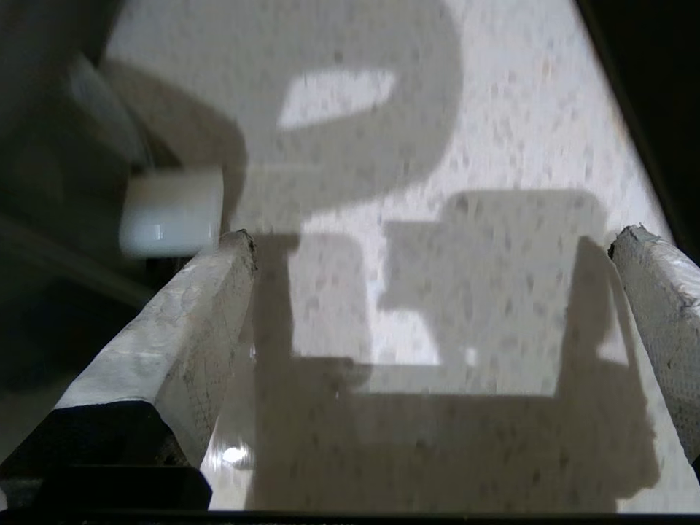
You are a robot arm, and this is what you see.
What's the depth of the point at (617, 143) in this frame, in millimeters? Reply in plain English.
Relative to the camera, the point at (617, 143) sits at a depth of 141 millimeters.
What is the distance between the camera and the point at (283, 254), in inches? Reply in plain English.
The point at (283, 254) appears at a camera distance of 6 inches.
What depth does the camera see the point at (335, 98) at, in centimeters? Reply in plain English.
The distance between the lens and the point at (335, 98) is 16 centimeters.
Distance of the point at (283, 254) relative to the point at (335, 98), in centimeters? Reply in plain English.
The estimated distance from the point at (283, 254) to the point at (335, 98) is 6 centimeters.
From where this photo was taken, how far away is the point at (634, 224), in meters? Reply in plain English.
Looking through the camera, the point at (634, 224) is about 0.13 meters away.
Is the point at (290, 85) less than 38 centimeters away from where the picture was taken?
yes
